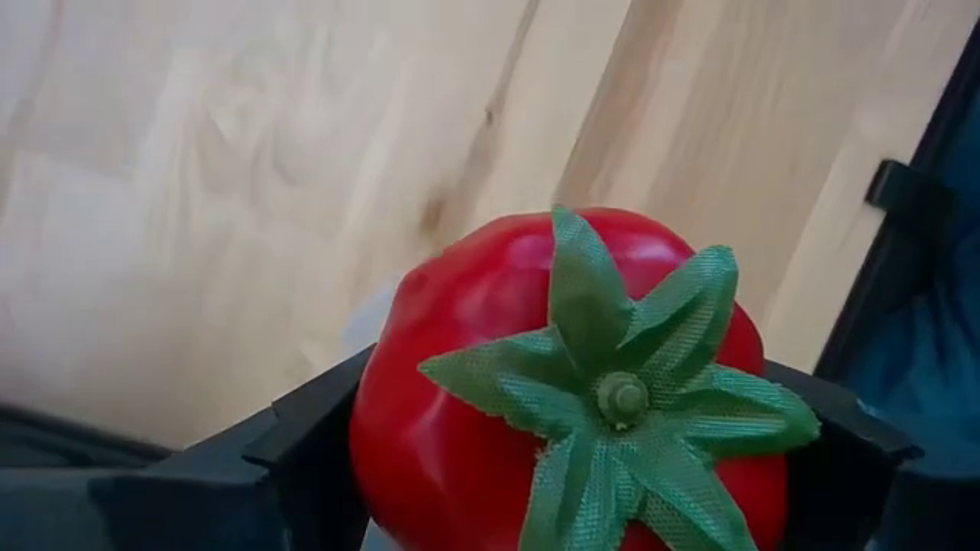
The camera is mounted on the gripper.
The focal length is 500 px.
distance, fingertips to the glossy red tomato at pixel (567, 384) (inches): 1.7
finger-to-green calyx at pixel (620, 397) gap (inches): 1.8
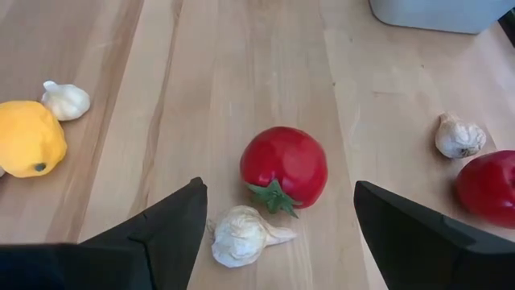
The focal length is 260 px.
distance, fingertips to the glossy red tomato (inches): 3.0
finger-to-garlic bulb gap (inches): 3.4
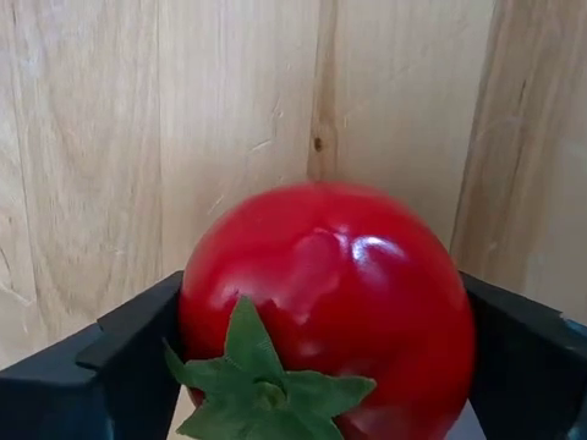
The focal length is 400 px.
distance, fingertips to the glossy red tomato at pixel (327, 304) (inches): 1.5
